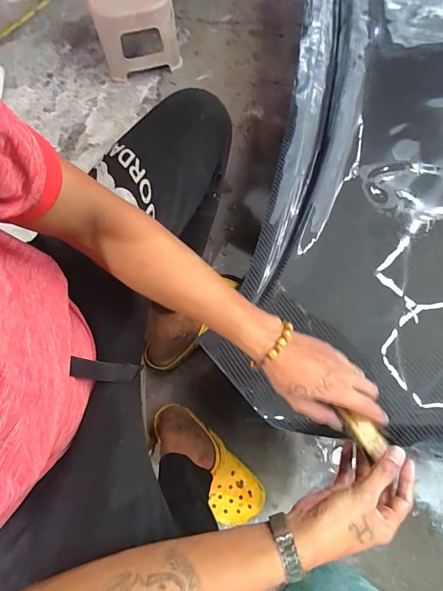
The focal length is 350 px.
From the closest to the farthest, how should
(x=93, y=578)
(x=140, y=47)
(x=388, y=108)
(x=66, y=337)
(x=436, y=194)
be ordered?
1. (x=93, y=578)
2. (x=66, y=337)
3. (x=436, y=194)
4. (x=388, y=108)
5. (x=140, y=47)

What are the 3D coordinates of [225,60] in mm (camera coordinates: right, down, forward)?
(13, -758, 1121)

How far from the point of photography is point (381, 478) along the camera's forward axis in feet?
1.147

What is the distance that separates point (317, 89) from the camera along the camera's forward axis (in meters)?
0.655

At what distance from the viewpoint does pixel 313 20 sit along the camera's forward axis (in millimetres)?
712

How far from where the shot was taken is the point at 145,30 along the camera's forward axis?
986 millimetres

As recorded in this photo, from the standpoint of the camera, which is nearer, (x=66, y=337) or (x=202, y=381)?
(x=66, y=337)

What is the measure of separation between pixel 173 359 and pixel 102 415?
297 millimetres

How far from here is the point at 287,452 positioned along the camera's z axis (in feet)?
2.340

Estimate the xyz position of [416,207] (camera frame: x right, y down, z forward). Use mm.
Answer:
(307, -139, 539)

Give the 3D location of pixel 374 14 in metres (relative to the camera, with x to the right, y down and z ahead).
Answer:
(0.312, -0.574, 0.697)

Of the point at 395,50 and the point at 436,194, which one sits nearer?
the point at 436,194

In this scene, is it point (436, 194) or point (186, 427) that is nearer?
point (436, 194)

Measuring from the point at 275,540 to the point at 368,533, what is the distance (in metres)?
0.090

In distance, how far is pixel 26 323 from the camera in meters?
0.339

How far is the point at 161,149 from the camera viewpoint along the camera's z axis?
492mm

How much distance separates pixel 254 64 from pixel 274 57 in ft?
0.224

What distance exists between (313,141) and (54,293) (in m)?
0.498

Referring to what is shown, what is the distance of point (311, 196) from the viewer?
577 millimetres

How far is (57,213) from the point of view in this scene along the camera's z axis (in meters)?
0.342

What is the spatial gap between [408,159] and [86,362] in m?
0.573

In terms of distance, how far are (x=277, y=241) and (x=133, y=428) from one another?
342mm

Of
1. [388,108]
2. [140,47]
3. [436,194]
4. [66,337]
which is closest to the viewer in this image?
[66,337]
